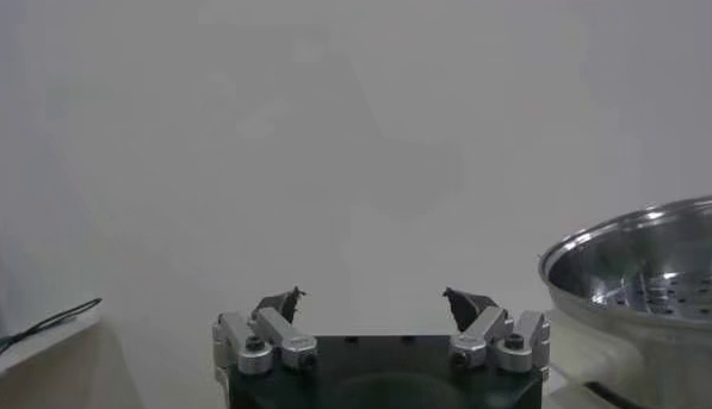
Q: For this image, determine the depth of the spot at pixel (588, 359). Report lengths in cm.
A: 25
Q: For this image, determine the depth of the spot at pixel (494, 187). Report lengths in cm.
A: 66
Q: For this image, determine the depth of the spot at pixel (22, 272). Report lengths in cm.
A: 68
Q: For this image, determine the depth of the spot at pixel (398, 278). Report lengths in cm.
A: 68
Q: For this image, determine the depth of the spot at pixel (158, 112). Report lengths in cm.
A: 64
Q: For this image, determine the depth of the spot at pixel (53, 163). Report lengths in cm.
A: 65
